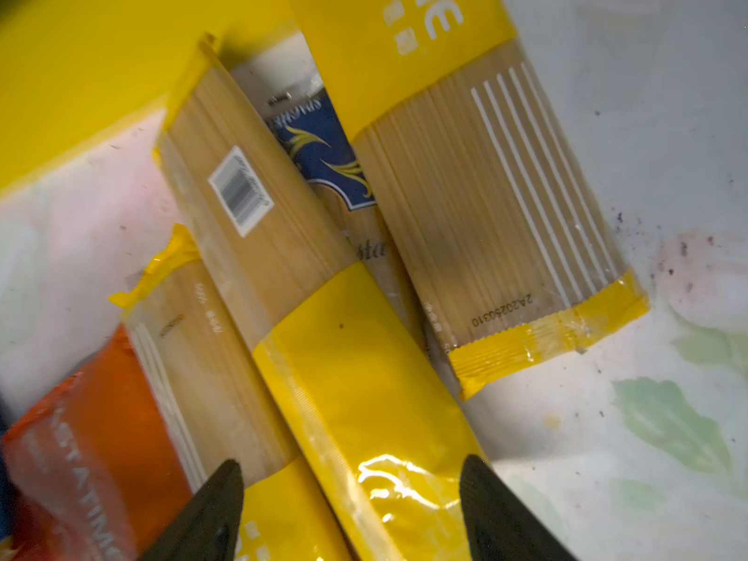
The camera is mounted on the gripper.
Horizontally speaking, does the yellow spaghetti pack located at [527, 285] need to move left or right to be in the middle of the image? -> left
In which direction, left or right, would the orange bag located at [87, 450] need to slide to be horizontally centred in this wrist-camera image? -> right
In the wrist camera image, which vertical direction is the yellow spaghetti pack from the orange bag located at [87, 450]? Reply with down or up. -> up
The yellow spaghetti pack is where the orange bag located at [87, 450] needs to go. Does it have to move closer to the camera or farther from the camera? -> closer
